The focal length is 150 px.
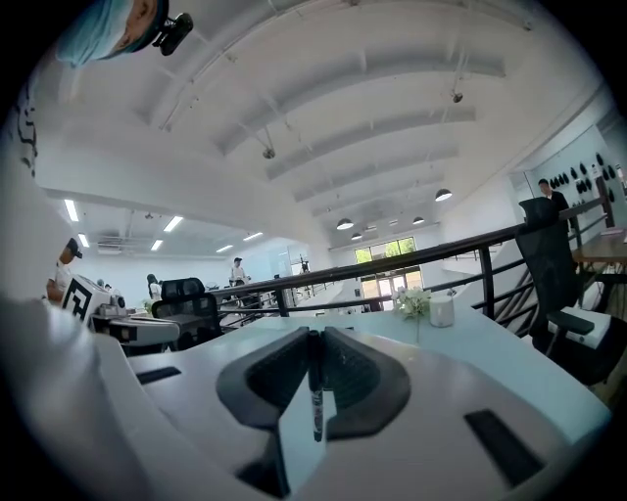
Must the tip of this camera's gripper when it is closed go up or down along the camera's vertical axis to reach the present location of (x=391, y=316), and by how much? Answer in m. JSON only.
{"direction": "down", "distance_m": 0.259}

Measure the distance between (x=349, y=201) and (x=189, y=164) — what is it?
5387mm

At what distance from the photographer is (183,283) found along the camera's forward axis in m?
0.968

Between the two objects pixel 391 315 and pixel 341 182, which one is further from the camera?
pixel 341 182

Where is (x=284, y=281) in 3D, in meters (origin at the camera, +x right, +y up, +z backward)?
(-0.224, -0.209, -1.066)

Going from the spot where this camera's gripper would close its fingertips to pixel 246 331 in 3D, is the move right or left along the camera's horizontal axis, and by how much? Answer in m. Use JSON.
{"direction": "left", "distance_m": 0.416}

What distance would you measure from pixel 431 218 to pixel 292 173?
6126 mm

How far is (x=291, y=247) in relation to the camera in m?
6.025

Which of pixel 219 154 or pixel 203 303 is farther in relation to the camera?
pixel 219 154

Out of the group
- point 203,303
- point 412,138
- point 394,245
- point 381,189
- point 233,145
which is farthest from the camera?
point 394,245

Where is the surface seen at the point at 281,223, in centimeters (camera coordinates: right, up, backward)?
(-101.8, 90.2, -439.9)

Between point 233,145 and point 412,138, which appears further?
point 412,138

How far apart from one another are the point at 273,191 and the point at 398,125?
3861 mm

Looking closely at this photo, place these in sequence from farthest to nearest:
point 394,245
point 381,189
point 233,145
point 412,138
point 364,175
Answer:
point 394,245, point 381,189, point 364,175, point 412,138, point 233,145

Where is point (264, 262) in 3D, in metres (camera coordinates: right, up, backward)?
(-2.064, -0.391, -5.795)

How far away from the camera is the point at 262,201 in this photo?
373.8cm

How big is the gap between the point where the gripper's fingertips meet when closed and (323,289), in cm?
651.2

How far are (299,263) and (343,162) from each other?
4.039 meters

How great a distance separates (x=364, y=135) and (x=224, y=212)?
3.626 meters

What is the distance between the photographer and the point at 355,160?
12.908 feet

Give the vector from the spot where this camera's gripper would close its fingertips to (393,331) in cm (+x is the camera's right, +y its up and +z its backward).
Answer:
(31.7, -25.7, -39.9)

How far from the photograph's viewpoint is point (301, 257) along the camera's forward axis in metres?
6.003

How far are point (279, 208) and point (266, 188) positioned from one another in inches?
29.04

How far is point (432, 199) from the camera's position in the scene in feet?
16.702

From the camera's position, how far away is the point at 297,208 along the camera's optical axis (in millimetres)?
5523

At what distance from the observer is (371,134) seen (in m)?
2.865

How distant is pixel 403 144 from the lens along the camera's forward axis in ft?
10.784
